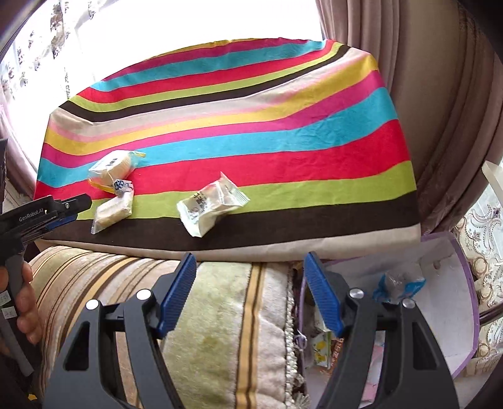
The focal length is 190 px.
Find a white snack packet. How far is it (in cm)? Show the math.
Pixel: (200, 210)
Opposite edges: (183, 224), (235, 185)
Apparent size = √((235 − 183)² + (224 − 185)²) = 65 px
True size ≈ 7.6 cm
Distance = focal length × true size ÷ apparent size = 190 × 7.6 ÷ 65 = 22.2 cm
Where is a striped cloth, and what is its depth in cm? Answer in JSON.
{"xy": [297, 121], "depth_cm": 33.3}
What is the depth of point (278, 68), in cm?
43.8
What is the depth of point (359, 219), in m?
0.21
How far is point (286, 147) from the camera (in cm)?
29.9
